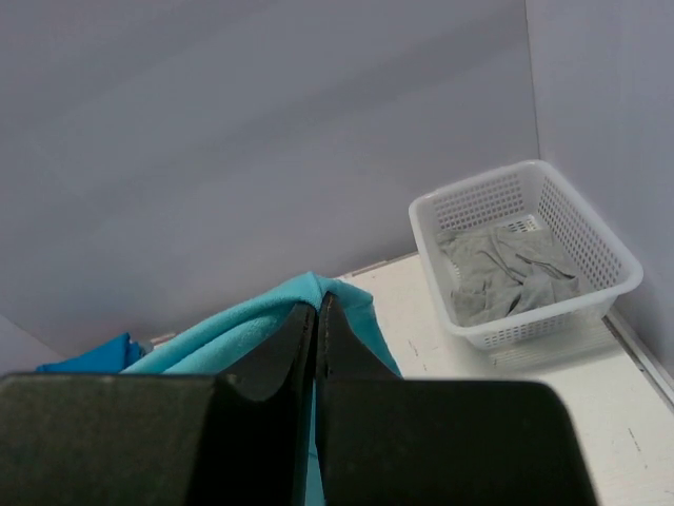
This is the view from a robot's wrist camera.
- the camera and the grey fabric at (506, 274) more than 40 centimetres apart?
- yes
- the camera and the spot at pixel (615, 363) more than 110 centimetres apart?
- no
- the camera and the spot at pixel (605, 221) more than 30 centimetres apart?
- yes
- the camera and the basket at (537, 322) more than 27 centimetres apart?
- yes
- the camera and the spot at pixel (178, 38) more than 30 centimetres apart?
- yes
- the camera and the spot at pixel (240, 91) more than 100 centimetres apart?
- no
